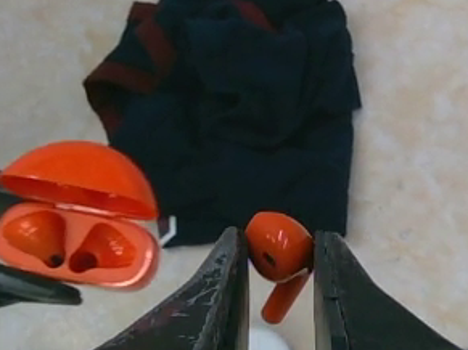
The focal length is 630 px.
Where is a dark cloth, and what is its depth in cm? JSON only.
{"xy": [225, 89], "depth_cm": 42.2}
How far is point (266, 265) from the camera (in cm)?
14.1
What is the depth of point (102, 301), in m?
0.42
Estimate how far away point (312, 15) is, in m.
0.48
